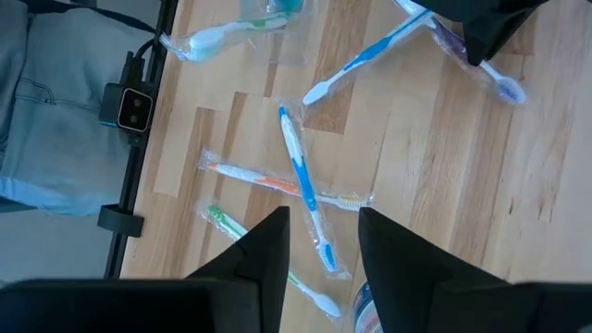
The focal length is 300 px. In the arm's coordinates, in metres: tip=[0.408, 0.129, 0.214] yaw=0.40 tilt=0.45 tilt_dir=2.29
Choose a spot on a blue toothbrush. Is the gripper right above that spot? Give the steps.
Blue toothbrush: at (290, 138)
Going straight down, the gripper lands at: (336, 199)
Error right in the picture ≈ -0.048 m
Error up in the picture ≈ 0.066 m
Picture right, in the arm's axes = (cos(yaw), sin(yaw)) = (cos(0.40), sin(0.40)) = (0.921, 0.389)
Picture up, in the arm's axes = (-sin(yaw), cos(yaw)) = (-0.389, 0.921)
Move = error right × picture right + error up × picture up = -0.048 × (0.921, 0.389) + 0.066 × (-0.389, 0.921) = (-0.070, 0.042) m
Target = tip + move = (0.408, 0.129) + (-0.070, 0.042) = (0.338, 0.171) m
Length of the move = √((-0.070)² + 0.042²) = 0.082 m
Lined up (within 0.02 m)? 0.082 ≥ 0.02, so no
